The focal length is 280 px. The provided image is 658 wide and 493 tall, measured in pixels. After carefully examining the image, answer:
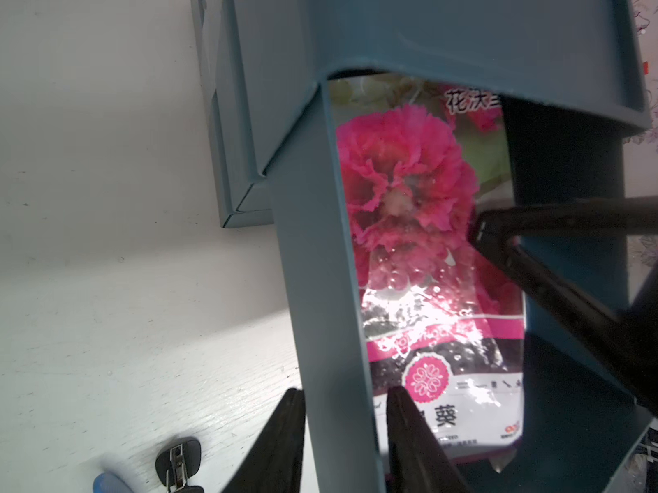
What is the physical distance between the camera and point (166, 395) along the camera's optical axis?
0.23m

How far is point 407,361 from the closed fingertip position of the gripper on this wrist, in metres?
0.04

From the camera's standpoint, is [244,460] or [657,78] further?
[657,78]

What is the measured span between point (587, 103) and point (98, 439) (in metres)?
0.34

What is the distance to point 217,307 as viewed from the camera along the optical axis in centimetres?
24.6

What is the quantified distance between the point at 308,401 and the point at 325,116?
0.11 meters

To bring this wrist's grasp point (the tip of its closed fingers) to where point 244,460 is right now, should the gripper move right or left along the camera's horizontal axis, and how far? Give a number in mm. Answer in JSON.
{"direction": "left", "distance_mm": 26}

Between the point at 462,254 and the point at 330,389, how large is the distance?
3.22 inches

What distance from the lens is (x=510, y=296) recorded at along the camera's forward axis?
0.436ft

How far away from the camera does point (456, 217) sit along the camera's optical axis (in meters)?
0.13

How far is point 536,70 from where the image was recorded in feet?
0.29

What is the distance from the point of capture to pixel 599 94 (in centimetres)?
10.9

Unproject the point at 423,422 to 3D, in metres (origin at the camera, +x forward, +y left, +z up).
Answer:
(0.074, -0.026, -0.045)

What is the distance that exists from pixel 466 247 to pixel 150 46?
286 millimetres

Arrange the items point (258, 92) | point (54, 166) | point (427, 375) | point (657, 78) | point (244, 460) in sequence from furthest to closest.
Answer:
point (657, 78), point (54, 166), point (427, 375), point (258, 92), point (244, 460)

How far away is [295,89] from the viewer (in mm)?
74

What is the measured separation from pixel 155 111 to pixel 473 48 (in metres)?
0.25

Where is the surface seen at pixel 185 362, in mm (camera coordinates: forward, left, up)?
(233, 115, -88)

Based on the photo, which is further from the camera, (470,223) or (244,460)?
(470,223)

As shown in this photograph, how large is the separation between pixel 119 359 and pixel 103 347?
14 millimetres

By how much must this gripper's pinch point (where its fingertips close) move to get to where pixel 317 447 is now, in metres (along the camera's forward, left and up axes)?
(0.035, 0.012, -0.039)

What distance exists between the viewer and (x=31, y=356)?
198 millimetres

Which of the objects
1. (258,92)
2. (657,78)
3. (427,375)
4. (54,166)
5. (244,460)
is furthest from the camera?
(657,78)

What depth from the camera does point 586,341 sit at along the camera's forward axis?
10.4 centimetres

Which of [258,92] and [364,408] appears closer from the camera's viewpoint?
[364,408]

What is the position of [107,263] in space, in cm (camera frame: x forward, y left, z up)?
(21.8, 16.3, -1.2)

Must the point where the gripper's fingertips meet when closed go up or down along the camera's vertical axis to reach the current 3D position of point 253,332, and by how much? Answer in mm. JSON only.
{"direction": "down", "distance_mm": 24}
